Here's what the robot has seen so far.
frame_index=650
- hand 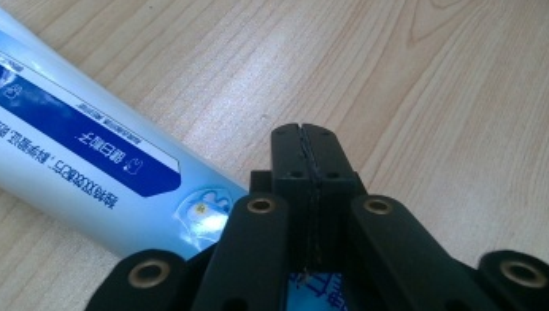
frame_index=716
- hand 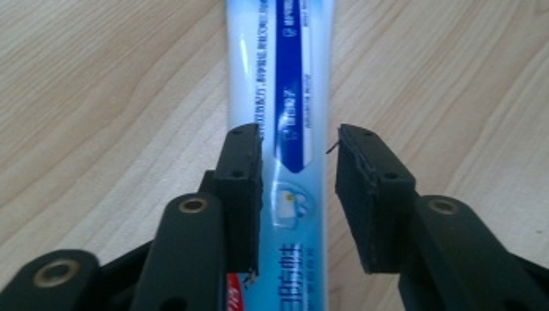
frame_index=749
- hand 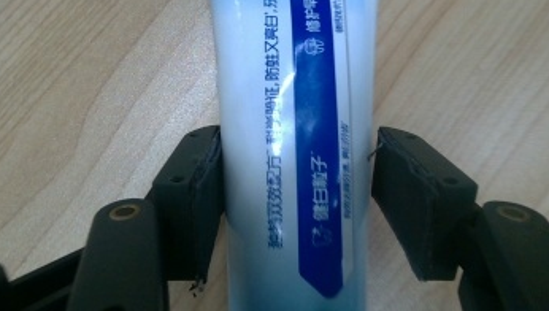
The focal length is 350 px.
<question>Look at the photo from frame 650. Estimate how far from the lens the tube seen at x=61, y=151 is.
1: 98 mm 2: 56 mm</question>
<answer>1</answer>
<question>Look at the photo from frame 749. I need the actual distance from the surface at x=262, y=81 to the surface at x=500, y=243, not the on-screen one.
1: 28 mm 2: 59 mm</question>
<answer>2</answer>
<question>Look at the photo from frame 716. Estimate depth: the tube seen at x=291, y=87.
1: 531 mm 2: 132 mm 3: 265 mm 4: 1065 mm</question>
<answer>2</answer>
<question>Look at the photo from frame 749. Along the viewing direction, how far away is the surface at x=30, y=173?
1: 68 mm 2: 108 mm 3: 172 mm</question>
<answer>2</answer>
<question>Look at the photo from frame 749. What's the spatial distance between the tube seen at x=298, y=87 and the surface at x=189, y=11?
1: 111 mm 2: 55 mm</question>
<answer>2</answer>
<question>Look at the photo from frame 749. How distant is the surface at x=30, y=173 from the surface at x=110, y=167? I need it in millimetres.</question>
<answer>24 mm</answer>
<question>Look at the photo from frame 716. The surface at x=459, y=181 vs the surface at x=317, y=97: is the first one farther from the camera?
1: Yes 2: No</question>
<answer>1</answer>
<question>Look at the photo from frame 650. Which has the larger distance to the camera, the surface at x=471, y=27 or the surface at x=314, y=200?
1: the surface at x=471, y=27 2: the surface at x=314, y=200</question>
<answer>1</answer>
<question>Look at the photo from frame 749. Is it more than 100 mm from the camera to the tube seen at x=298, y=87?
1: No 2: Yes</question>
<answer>1</answer>
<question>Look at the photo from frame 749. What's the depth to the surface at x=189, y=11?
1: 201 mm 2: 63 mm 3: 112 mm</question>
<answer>3</answer>
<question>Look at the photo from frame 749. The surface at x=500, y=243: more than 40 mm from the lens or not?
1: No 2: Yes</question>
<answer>2</answer>
